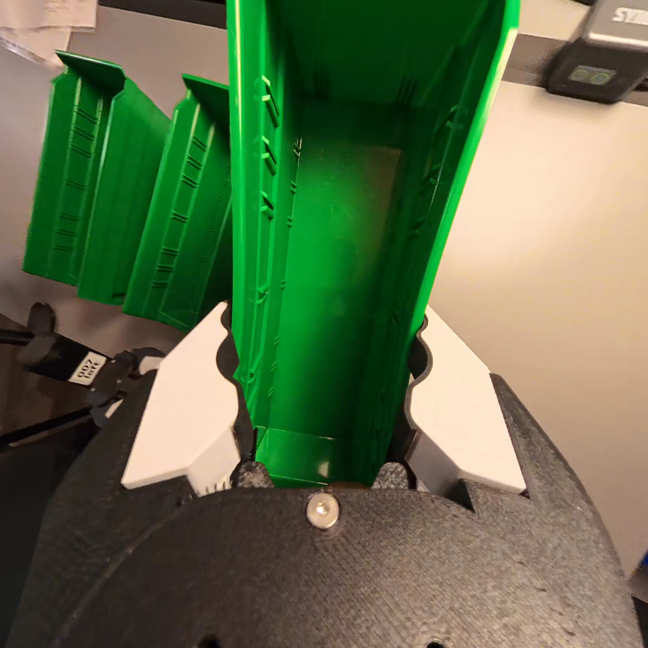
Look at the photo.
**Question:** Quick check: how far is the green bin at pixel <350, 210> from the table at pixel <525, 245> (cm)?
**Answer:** 24.9 centimetres

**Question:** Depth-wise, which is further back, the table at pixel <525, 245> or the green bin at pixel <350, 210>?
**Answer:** the table

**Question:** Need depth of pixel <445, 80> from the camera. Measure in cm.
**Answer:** 13.6 centimetres

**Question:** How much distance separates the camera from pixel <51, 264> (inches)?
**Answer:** 15.6 inches

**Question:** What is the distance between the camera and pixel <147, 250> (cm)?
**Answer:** 33.3 centimetres

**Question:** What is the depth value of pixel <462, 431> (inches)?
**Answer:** 2.7 inches

